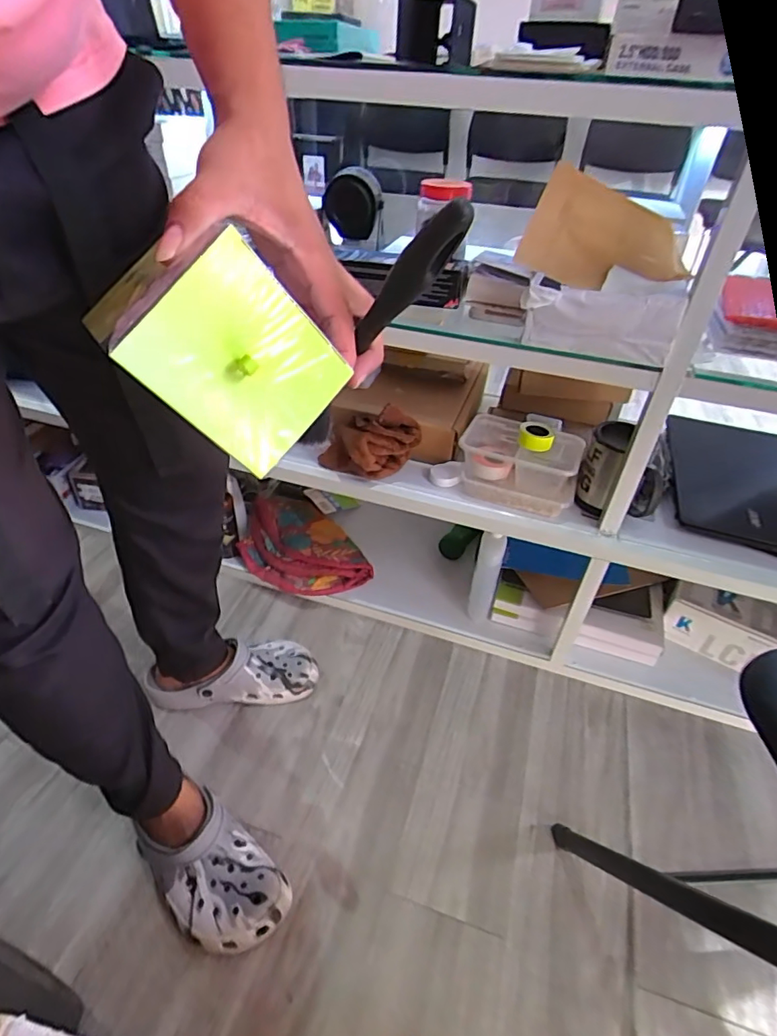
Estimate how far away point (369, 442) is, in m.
0.77
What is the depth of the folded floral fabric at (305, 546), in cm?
106.1
